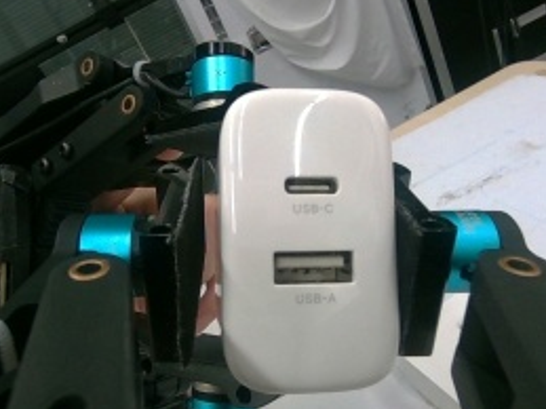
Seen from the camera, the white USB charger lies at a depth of 3.2 inches.
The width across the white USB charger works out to 1.2 inches.
